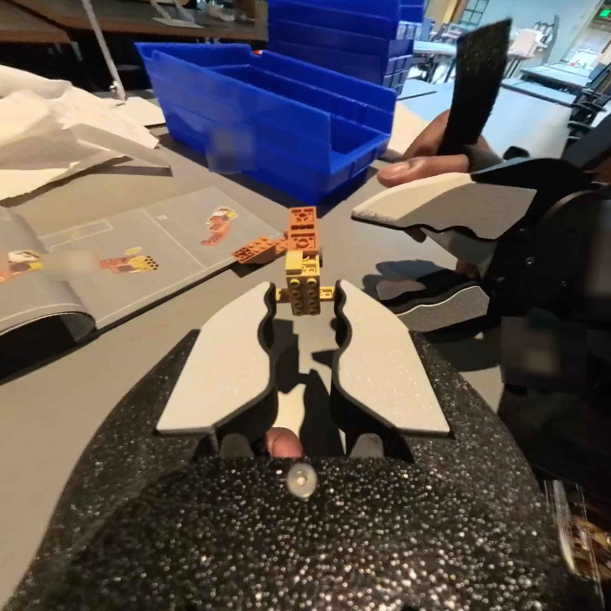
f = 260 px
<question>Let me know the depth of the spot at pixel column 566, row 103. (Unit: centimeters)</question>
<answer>243.3 centimeters</answer>
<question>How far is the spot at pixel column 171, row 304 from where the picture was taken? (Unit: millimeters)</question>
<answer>207 millimeters</answer>
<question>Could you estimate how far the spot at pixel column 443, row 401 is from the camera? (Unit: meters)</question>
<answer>0.068 meters</answer>
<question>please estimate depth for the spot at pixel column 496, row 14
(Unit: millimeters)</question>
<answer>4239 millimeters</answer>
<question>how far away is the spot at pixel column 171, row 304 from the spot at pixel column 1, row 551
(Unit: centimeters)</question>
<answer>14.6 centimeters</answer>
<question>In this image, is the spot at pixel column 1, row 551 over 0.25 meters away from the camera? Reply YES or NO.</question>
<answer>NO</answer>
